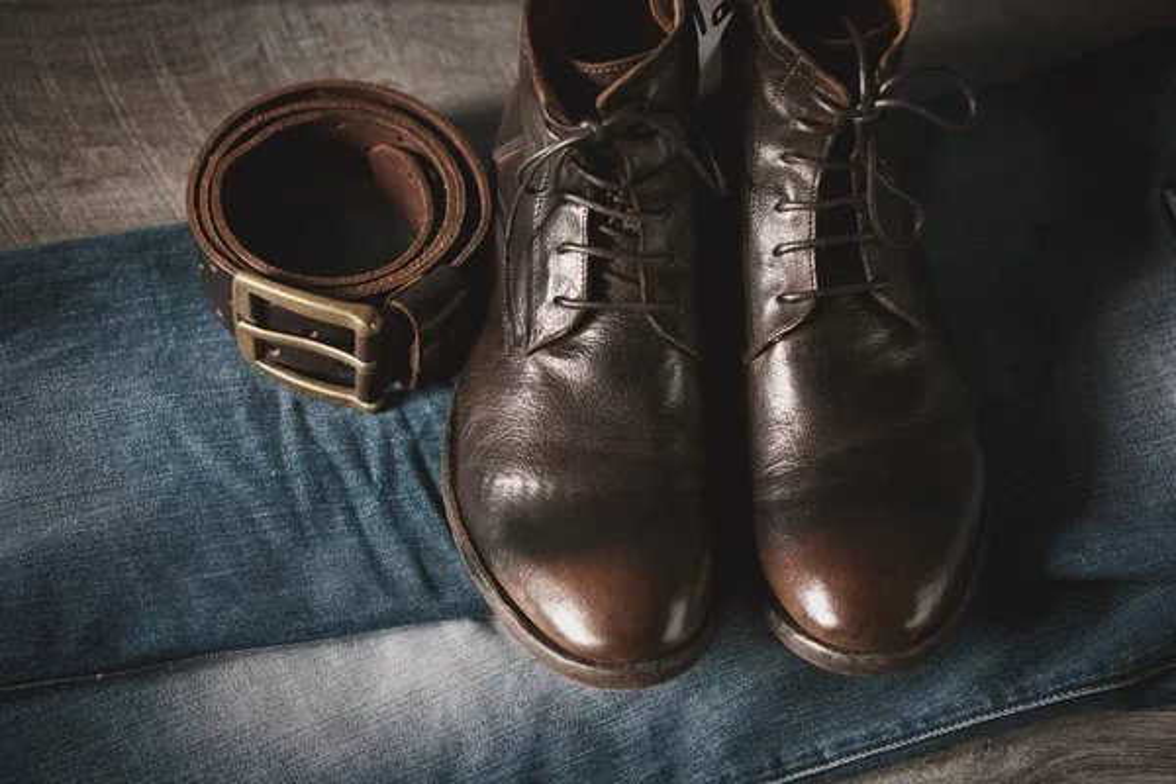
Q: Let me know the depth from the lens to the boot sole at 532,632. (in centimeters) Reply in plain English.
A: In camera coordinates, the boot sole at 532,632 has a depth of 67.4 centimeters.
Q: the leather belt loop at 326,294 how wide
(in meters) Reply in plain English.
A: The leather belt loop at 326,294 has a width of 0.125 meters.
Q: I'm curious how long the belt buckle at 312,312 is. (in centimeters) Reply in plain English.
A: The length of the belt buckle at 312,312 is about 7.3 centimeters.
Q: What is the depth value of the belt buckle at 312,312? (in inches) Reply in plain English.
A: The z-distance from the camera to the belt buckle at 312,312 is 27.9 inches.
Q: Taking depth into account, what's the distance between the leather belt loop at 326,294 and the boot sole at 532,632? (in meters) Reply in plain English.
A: distance from the leather belt loop at 326,294 to the boot sole at 532,632 is roughly 0.162 meters
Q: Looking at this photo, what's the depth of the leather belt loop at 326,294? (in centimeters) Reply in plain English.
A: The leather belt loop at 326,294 lies at roughly 72.3 centimeters from the camera.
